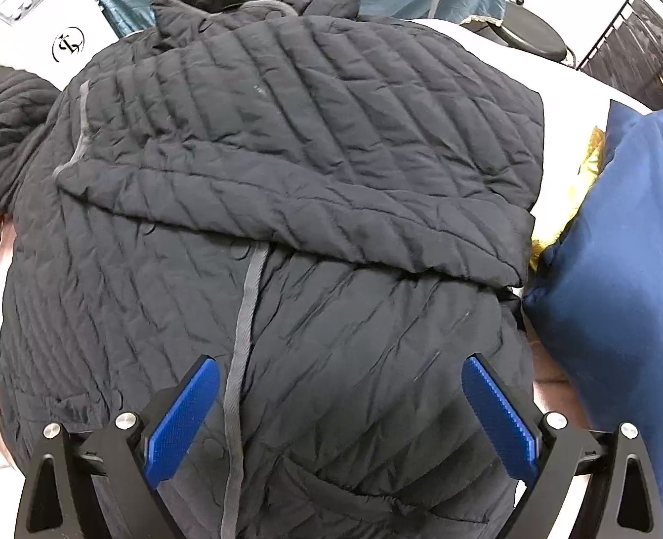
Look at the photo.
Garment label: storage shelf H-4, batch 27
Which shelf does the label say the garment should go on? Shelf H-4
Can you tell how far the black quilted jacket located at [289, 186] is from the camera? 18.4cm
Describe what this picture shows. A dark quilted jacket with grey trim lies partly folded on a light surface, with a blue cushion-like item to the right and two blue-padded gripper fingers in front.
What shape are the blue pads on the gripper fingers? They are flat and roughly rectangular.
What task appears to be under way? Folding a jacket, it seems.
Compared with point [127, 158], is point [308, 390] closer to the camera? Yes
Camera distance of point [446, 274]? 16.7cm
